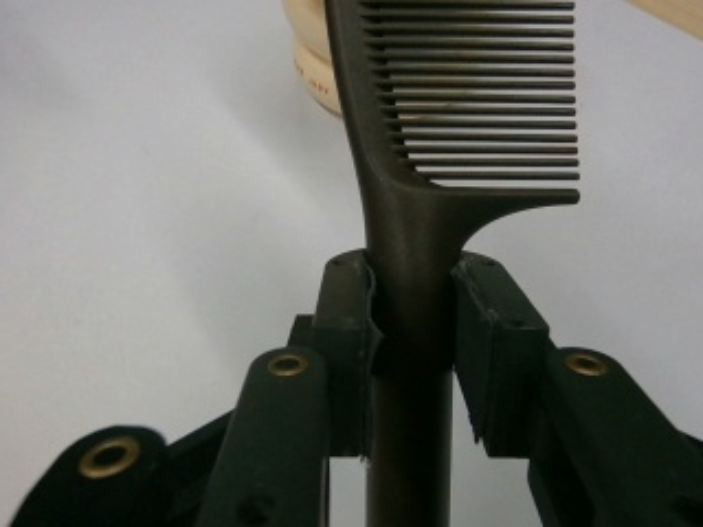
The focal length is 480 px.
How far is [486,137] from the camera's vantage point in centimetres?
9.5

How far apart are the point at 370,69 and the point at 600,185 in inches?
6.91

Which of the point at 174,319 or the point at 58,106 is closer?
the point at 174,319

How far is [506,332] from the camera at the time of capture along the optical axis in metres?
0.072

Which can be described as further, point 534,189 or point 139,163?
point 139,163

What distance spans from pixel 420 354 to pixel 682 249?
17.6 centimetres

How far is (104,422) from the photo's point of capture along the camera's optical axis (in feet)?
0.609

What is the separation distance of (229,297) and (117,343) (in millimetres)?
49

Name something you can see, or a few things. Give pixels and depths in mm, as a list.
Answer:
- black comb (455, 121): 95 mm

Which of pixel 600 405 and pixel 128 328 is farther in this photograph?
pixel 128 328

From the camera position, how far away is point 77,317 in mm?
210

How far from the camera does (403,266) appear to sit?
0.094 metres

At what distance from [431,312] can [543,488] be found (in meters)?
0.037

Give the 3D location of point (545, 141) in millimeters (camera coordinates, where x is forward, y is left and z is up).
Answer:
(95, -39, 25)

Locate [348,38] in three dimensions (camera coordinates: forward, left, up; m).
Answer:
(0.095, 0.001, 0.045)

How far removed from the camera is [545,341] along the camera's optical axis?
73 millimetres

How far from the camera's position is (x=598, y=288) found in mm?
199

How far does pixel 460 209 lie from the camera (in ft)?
0.305
